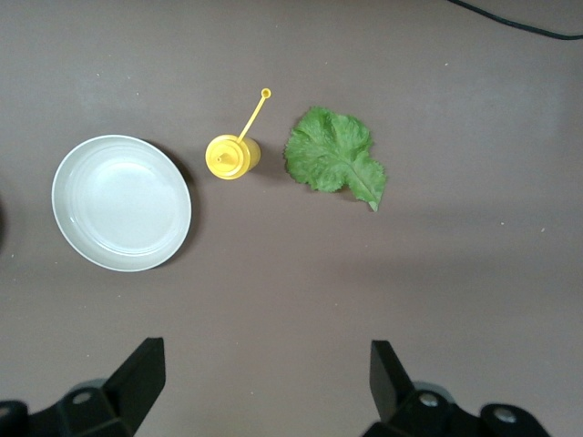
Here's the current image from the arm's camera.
**Question:** To carry something from the yellow squeeze bottle located at (x=231, y=155) over to the lettuce leaf, which direction in the camera image does the arm travel, right or left?
**Answer:** right

**Question:** If the photo is rotated 180 degrees, on which side of the yellow squeeze bottle located at (x=231, y=155) does the lettuce leaf appear, left or right?
**Answer:** left

